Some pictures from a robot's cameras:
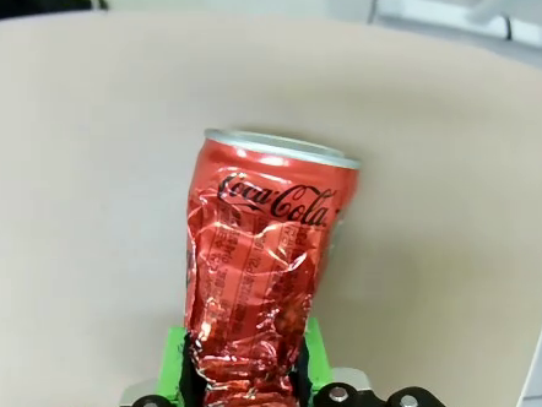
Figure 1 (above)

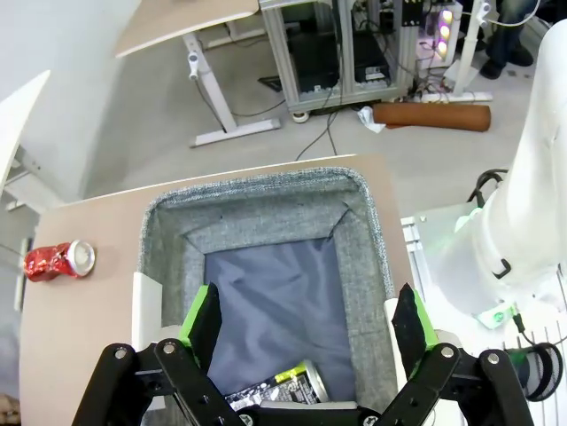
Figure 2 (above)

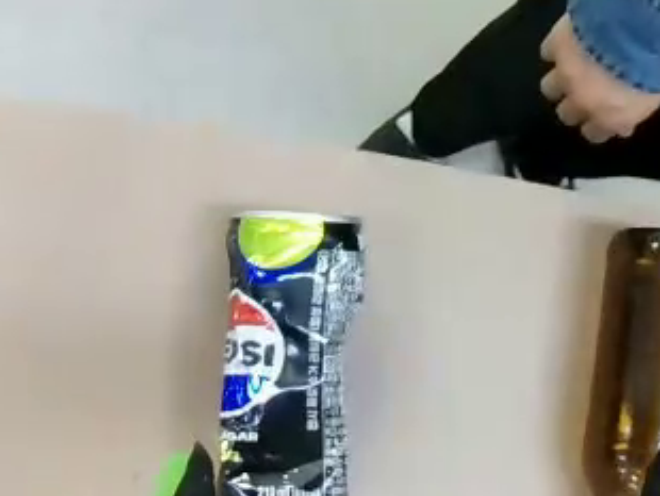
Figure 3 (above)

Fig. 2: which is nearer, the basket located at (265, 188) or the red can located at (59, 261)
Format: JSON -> {"result": "basket"}
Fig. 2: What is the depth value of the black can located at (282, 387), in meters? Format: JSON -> {"result_m": 0.266}
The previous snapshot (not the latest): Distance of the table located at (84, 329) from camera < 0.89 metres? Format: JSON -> {"result": true}
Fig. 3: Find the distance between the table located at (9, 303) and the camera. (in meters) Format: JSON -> {"result_m": 0.295}
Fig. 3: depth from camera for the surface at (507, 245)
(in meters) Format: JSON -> {"result_m": 0.340}
